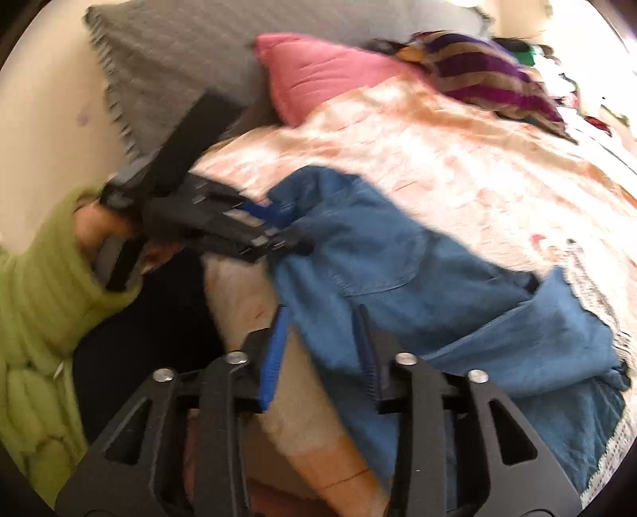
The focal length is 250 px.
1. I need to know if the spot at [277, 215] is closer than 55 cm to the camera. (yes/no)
Yes
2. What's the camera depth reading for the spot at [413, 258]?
The camera sees the spot at [413, 258] at a depth of 20.8 cm.
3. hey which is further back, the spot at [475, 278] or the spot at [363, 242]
Comparing the spot at [363, 242] and the spot at [475, 278], the more distant object is the spot at [363, 242].
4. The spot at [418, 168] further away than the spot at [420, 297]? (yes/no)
Yes
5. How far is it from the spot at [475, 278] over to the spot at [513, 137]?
The distance from the spot at [475, 278] to the spot at [513, 137] is 45.1 cm.
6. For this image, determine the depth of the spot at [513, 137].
From the viewpoint of this photo, the spot at [513, 137] is 36.3 cm away.
